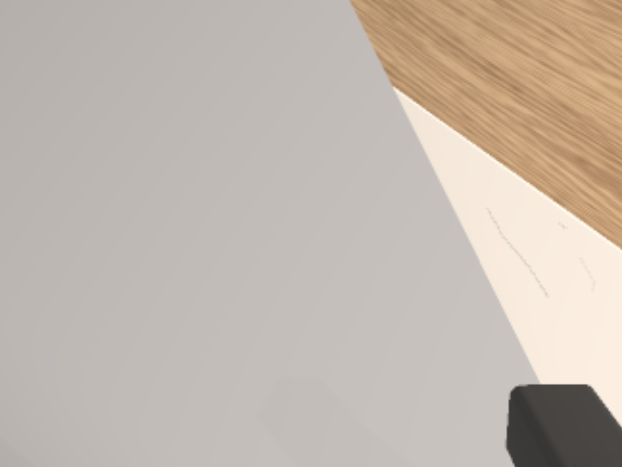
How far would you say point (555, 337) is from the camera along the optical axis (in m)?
0.193

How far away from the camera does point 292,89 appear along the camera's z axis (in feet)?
0.767

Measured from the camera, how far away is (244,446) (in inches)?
7.20

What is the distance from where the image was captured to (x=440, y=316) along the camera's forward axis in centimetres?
19.6

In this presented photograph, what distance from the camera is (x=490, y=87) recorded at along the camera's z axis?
1.211 m

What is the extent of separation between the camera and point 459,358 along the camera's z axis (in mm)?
190

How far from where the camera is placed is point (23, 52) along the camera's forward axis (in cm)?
24.8
